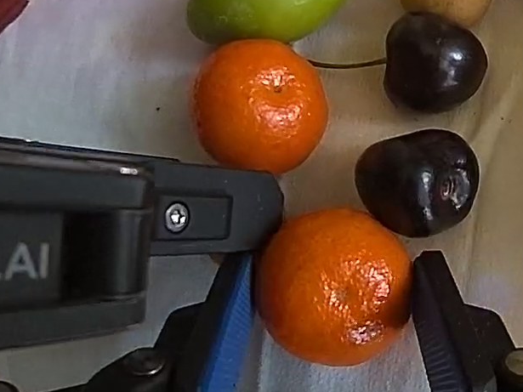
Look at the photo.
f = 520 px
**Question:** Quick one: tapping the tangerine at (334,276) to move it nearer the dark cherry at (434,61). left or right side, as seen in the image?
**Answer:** left

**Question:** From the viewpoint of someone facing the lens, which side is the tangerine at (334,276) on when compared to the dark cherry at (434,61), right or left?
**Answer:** right

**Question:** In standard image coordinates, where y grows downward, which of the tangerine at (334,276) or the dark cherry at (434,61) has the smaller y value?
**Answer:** the dark cherry

